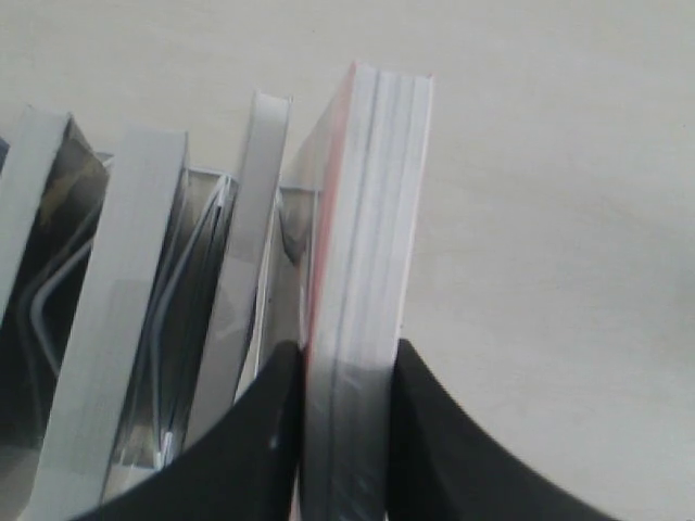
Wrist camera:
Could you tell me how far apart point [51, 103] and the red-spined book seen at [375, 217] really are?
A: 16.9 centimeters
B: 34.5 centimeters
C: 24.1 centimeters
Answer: B
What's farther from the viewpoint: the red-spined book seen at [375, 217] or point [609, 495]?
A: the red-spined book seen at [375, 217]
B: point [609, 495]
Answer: B
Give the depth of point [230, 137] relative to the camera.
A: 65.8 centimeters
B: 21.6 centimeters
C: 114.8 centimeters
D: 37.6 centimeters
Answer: D
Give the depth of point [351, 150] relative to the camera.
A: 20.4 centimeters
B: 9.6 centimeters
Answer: B
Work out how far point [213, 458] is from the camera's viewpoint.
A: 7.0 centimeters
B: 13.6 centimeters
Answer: A
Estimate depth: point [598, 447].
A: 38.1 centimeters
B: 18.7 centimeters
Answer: A
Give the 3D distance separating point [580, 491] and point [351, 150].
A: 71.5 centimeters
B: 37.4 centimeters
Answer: B
